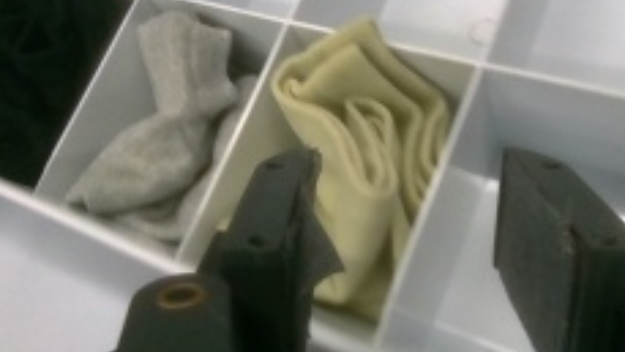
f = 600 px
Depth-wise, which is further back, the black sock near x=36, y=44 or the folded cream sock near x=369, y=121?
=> black sock
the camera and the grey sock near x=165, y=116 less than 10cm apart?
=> No.
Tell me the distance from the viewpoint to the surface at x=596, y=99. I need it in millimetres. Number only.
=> 140
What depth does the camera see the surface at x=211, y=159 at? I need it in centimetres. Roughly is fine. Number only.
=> 20
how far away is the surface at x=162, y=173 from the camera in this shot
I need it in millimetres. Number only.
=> 190
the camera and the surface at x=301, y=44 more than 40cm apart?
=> No.
